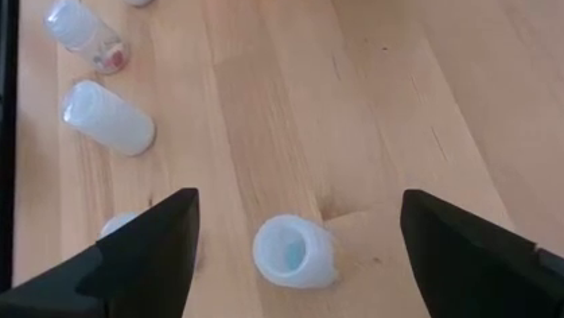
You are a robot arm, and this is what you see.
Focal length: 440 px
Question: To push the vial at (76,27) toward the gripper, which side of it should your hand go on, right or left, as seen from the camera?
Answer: Left.

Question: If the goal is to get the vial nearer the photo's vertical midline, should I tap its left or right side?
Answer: Left.

